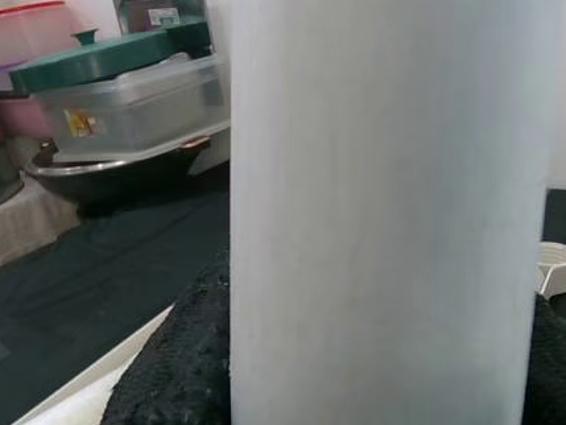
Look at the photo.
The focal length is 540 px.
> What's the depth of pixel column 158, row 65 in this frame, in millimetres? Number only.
907
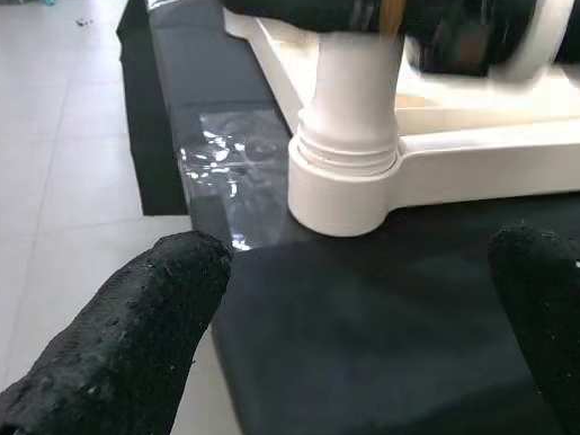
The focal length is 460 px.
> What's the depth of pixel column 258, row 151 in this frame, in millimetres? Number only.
311
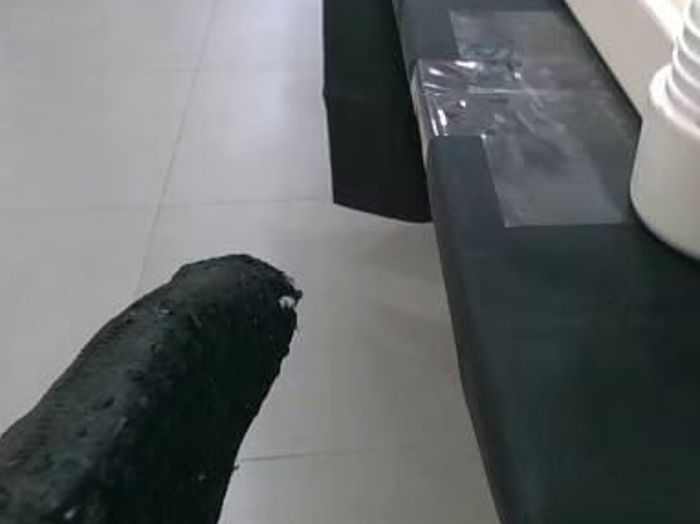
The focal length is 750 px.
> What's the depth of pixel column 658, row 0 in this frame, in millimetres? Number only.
256
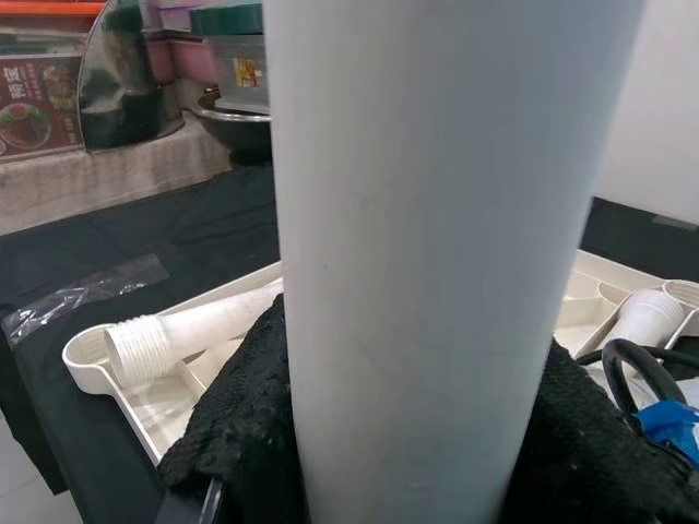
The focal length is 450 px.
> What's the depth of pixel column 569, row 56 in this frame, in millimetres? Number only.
45
